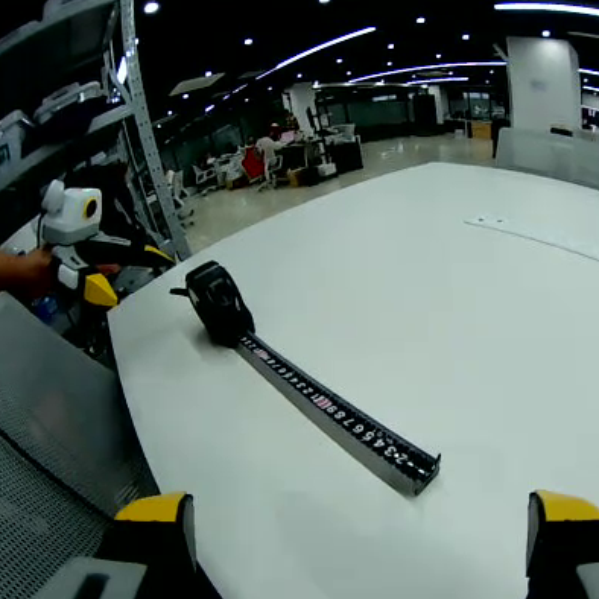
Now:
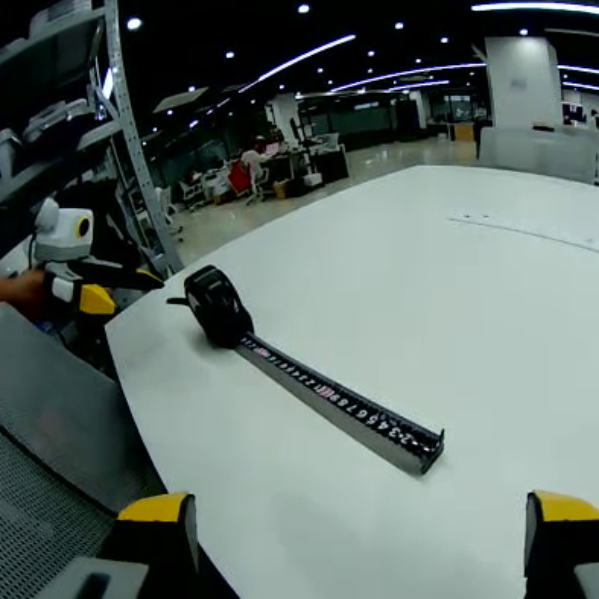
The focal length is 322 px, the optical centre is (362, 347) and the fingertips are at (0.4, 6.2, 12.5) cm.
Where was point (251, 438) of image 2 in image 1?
[246, 444]
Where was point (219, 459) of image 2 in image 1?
[214, 464]
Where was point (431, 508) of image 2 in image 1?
[422, 530]
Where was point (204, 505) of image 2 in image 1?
[198, 510]
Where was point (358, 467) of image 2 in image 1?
[352, 482]
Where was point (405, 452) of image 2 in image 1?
[399, 473]
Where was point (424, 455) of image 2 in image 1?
[419, 478]
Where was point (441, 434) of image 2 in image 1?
[437, 457]
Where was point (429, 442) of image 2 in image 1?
[425, 464]
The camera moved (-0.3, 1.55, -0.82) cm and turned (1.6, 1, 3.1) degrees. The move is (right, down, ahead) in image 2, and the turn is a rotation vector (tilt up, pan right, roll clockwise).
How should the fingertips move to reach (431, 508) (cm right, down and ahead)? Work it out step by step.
Same point in image 1: (422, 530)
Lens distortion: too large to triangulate
Estimated depth ~ 17.6 cm
Right of the camera ~ 4.2 cm
Down from the camera ~ 9.9 cm
From the fingertips = (right, down, depth) - fingertips = (4.2, 9.9, 17.6) - (0.4, 6.2, 12.5) = (3.8, 3.7, 5.1) cm
Between the fingers? no
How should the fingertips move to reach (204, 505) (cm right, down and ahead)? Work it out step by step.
Same point in image 1: (198, 510)
Lens distortion: too large to triangulate
Estimated depth ~ 19.5 cm
Right of the camera ~ -11.6 cm
Down from the camera ~ 11.6 cm
From the fingertips = (right, down, depth) - fingertips = (-11.6, 11.6, 19.5) - (0.4, 6.2, 12.5) = (-12.0, 5.4, 7.0) cm
Between the fingers? no
